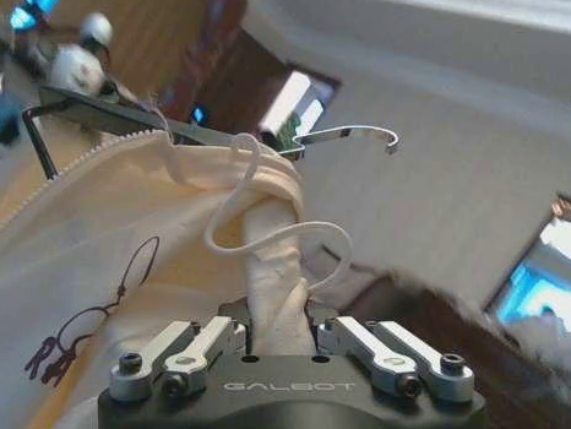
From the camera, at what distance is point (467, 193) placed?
3768mm

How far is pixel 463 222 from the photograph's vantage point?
3.712 metres

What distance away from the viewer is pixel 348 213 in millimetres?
4331

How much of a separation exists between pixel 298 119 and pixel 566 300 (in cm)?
302.3

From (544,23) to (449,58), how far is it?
1158mm

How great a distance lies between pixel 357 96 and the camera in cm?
472.4

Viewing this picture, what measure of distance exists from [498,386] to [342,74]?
328.3cm

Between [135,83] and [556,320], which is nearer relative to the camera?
[556,320]

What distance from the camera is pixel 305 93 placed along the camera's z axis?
518.8 centimetres

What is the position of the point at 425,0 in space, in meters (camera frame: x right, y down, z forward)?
(0.948, -1.454, 3.277)

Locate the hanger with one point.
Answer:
(219, 137)

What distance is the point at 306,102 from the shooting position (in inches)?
202.17

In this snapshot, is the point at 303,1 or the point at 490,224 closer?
the point at 490,224

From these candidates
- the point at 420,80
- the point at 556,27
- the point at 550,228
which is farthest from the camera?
the point at 420,80

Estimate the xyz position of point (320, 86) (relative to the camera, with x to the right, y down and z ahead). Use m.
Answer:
(0.363, -1.358, 5.082)

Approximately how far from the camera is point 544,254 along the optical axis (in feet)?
10.763

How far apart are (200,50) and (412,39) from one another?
132.26 inches

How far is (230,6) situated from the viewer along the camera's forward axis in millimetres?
1014
